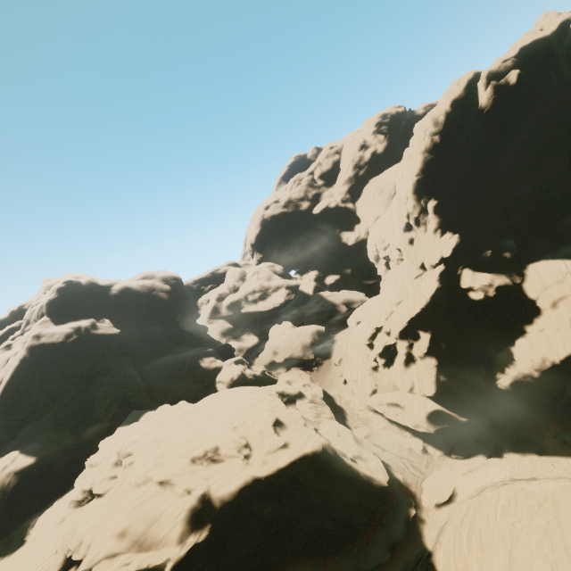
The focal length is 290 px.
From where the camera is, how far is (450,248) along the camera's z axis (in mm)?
38438

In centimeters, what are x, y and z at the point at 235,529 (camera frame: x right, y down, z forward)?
(-447, 2163, 2531)

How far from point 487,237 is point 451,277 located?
731cm

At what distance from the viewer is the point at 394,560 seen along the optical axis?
27016mm

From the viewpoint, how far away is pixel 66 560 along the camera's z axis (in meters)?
24.5

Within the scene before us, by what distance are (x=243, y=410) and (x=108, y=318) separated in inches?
1570

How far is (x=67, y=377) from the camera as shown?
47.7 metres

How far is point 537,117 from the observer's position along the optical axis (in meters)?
33.8

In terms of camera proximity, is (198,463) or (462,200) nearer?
(198,463)

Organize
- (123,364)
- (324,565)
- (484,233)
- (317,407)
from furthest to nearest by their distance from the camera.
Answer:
(123,364), (317,407), (484,233), (324,565)

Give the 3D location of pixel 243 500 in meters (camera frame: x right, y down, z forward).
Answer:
(-3.91, 19.89, 26.36)

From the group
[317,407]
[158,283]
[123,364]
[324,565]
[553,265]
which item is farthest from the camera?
[158,283]

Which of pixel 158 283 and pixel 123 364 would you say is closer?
pixel 123 364

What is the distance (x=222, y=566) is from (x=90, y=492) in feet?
56.9

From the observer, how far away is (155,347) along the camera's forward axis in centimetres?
6375

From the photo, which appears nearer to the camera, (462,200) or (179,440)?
(179,440)

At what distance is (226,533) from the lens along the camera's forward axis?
81.3ft

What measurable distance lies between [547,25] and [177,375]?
8444cm

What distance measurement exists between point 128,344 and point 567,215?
242ft

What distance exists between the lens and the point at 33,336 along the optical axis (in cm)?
5012

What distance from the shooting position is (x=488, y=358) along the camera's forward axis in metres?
35.1

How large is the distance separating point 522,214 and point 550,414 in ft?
81.5

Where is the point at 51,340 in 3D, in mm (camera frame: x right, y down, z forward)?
(-40708, 9537, 49625)
